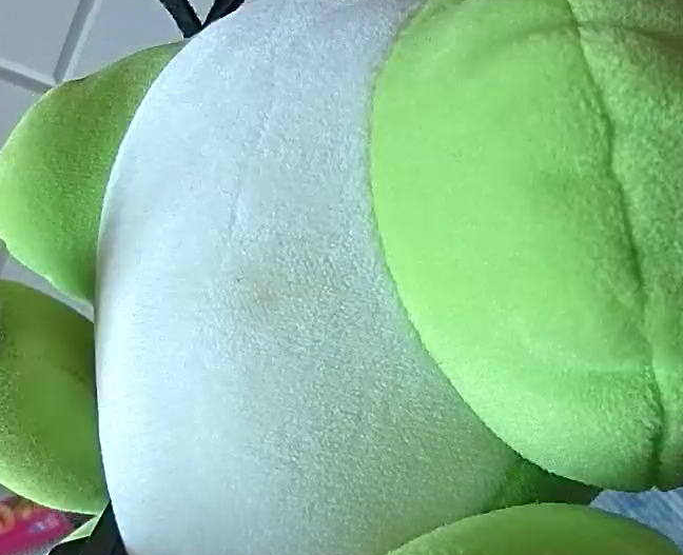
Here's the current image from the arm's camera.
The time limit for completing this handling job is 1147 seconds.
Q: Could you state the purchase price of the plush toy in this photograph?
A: The price of the plush toy cannot be determined from the photograph.
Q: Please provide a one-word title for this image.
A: Plush
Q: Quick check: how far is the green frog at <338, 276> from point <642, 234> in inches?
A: ~1.5 inches
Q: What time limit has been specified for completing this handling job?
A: 1147 seconds
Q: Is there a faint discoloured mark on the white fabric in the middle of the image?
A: Yes, a faint brownish mark is visible on the white fabric.
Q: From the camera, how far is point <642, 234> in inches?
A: ~2.4 inches
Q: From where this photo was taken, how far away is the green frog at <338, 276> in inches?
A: ~3.2 inches
